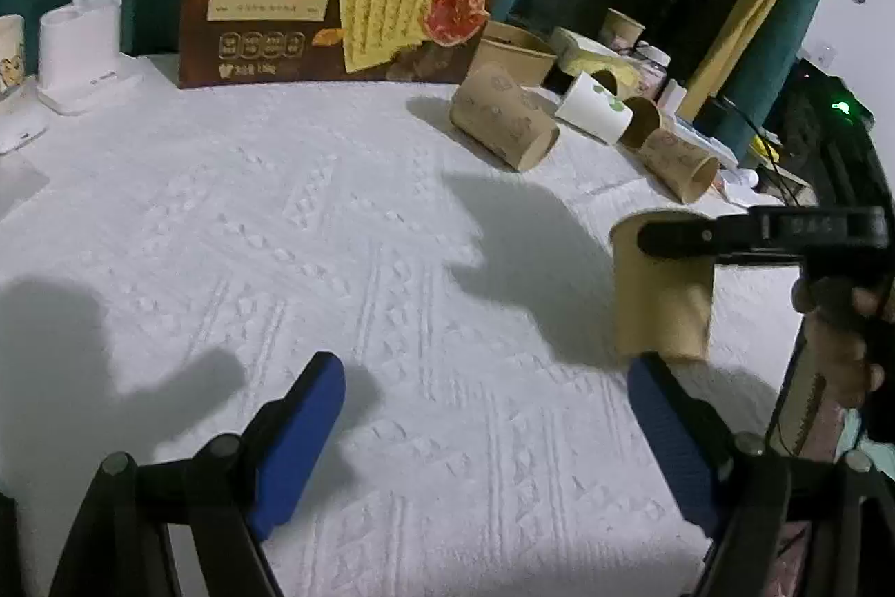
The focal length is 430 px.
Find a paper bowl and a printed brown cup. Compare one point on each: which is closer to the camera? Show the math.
Paper bowl: at (517, 52), depth ≈ 53.1 cm
Printed brown cup: at (504, 118), depth ≈ 36.3 cm
Compare the depths: 36.3 < 53.1
Answer: printed brown cup
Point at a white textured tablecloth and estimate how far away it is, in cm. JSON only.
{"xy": [283, 256], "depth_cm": 22.3}
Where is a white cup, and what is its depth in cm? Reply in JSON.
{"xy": [593, 104], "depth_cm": 49.4}
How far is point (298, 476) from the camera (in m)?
0.08
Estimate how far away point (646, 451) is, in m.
0.22
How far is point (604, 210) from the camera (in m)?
0.40
